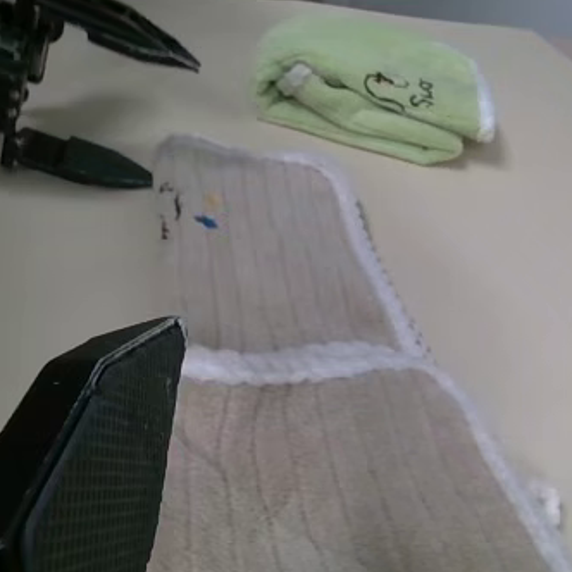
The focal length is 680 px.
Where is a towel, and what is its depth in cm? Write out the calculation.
Location: (360, 83)
Edges: (259, 55), (495, 119)
Apparent size = sqrt((495 - 259)^2 + (119 - 55)^2) = 245 px
True size ≈ 16.5 cm
Depth = focal length * true size / apparent size = 680 * 16.5 / 245 = 45.8 cm
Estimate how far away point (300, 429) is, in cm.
25.3
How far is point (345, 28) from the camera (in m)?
0.509
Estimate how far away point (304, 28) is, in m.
0.495
